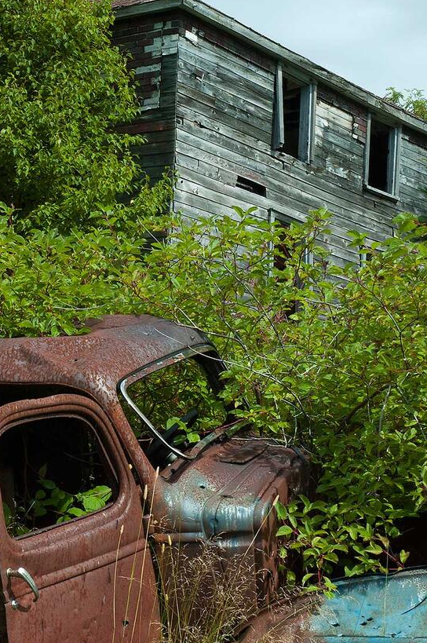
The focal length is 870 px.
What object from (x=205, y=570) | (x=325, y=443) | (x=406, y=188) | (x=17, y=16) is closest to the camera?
(x=205, y=570)

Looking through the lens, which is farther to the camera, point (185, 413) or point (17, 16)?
point (17, 16)

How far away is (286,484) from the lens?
4.15 m

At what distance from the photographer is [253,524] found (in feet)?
12.3

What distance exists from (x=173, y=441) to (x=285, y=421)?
0.76 metres

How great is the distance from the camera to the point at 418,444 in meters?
4.57

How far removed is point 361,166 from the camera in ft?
62.1

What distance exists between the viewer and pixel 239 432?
15.9 ft

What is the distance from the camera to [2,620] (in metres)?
2.94

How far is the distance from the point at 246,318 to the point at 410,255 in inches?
43.5

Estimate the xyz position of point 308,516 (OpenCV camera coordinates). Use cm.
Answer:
(46, 95, 421)

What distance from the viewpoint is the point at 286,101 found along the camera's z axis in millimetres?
19853

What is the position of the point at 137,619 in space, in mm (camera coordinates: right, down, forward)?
(-307, 1211, 3478)

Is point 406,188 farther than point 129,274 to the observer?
Yes

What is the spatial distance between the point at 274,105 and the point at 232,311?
12.0 m

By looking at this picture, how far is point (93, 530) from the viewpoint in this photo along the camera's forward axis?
3.38 m

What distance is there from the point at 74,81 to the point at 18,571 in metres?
10.9

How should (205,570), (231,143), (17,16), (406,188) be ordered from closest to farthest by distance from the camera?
(205,570) → (17,16) → (231,143) → (406,188)

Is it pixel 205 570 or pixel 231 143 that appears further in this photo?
pixel 231 143

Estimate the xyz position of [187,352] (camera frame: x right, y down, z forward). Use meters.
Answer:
(-0.13, 0.16, 4.53)

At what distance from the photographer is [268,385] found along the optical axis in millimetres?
4940

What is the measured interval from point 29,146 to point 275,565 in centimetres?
953

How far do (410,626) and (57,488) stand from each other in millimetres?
1651
